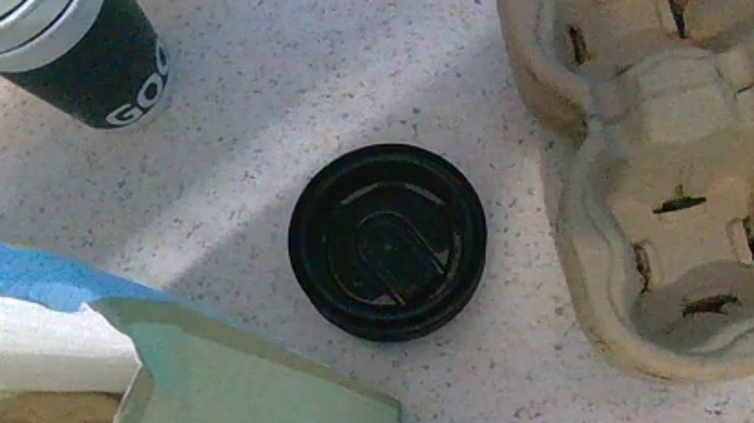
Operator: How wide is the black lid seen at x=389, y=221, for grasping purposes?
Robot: 88 millimeters
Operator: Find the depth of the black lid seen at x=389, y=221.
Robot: 344 millimeters
